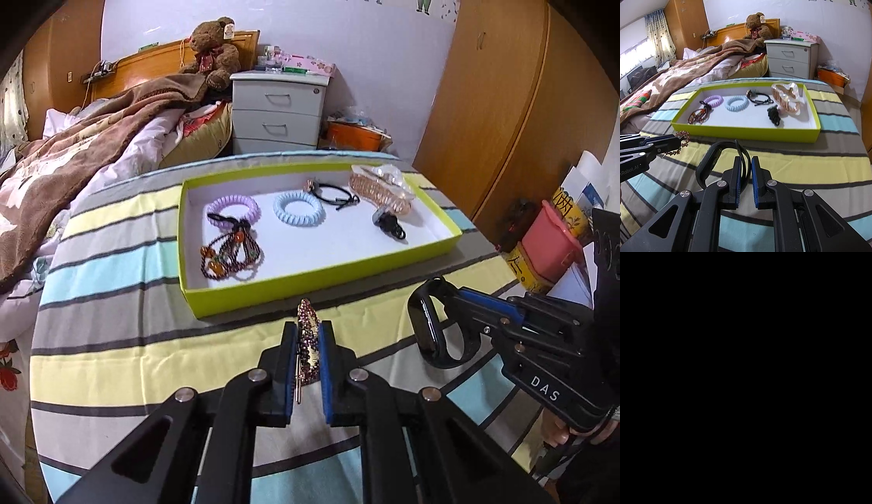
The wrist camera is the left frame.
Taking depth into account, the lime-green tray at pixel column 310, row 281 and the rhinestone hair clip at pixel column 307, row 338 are 5 centimeters apart.
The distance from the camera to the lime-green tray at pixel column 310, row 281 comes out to 17 centimeters.
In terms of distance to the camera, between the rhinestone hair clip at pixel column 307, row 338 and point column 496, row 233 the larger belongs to point column 496, row 233.
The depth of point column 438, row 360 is 12 centimeters.
